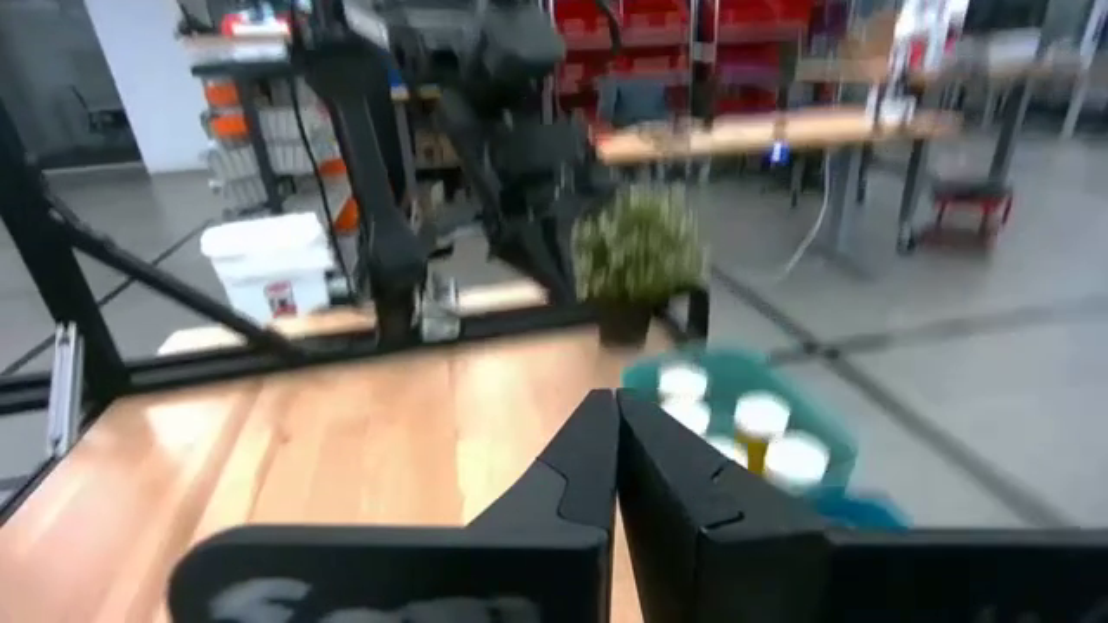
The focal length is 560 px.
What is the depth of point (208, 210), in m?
4.248
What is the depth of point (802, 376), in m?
2.177
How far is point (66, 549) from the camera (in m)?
0.482
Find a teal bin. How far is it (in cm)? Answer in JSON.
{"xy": [736, 369], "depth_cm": 56.8}
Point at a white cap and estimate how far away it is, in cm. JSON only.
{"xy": [759, 407], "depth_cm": 49.3}
